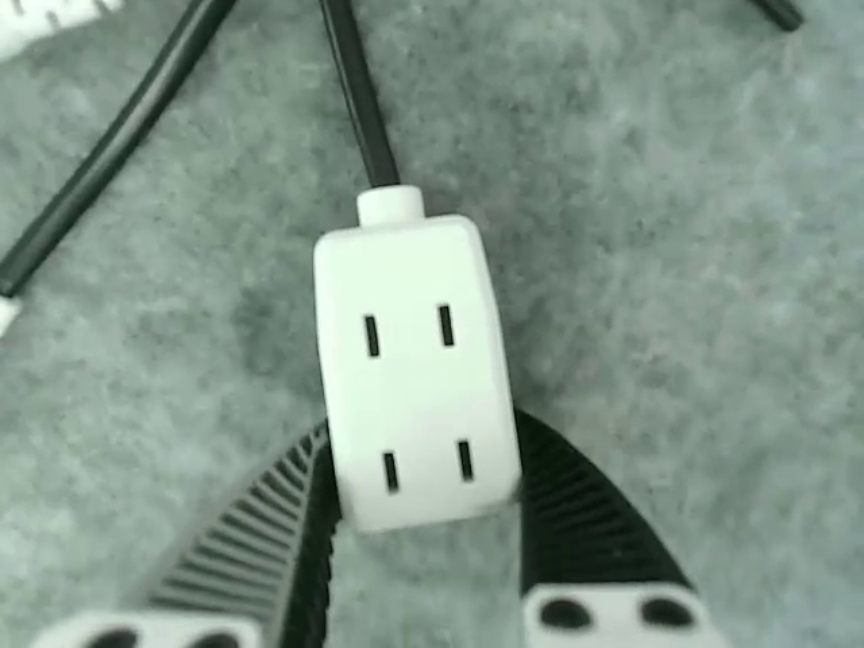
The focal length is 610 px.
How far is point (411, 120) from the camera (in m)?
0.12
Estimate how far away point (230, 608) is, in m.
0.08
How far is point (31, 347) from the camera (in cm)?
12.8
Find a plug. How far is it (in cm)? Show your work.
Position in the image: (415, 381)
Edges: (388, 188), (435, 521)
Size in the image = sqrt((435 - 388)**2 + (521 - 188)**2) = 336 px
Actual size ~ 5.7 cm
Distance = focal length * actual size / size in the image = 610 * 5.7 / 336 = 10.3 cm
